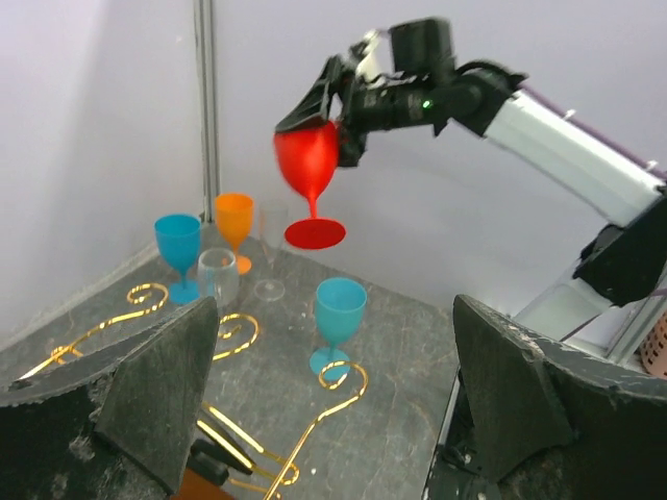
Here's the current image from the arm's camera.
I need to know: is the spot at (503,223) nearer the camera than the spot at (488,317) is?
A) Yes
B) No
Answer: B) No
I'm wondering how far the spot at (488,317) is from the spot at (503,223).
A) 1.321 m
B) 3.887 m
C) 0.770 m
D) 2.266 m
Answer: C) 0.770 m
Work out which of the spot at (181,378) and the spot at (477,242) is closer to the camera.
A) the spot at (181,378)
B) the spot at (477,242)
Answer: A) the spot at (181,378)
